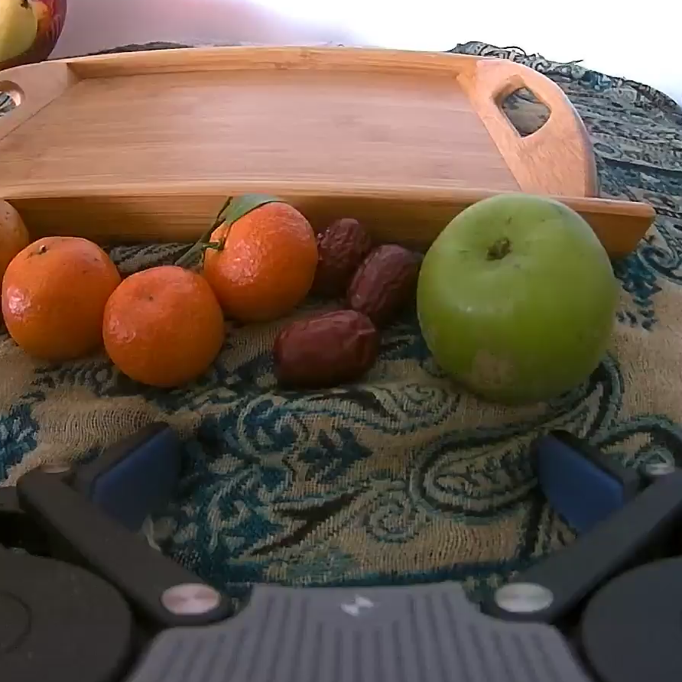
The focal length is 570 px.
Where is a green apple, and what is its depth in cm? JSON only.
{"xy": [517, 285], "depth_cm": 14.1}
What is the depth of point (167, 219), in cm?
20.5
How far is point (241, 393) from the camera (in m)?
0.161
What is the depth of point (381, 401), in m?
0.157
